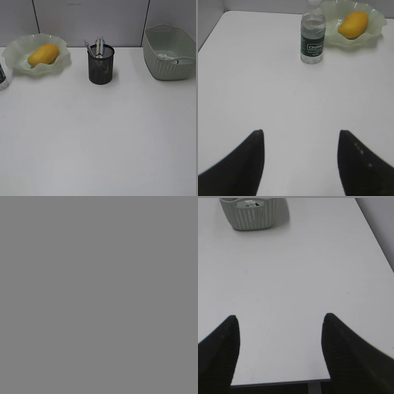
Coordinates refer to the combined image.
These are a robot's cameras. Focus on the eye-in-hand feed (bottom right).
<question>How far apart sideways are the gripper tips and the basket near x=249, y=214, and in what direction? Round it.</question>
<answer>0.07 m left.</answer>
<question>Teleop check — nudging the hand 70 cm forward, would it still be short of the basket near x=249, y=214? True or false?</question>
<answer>False.</answer>
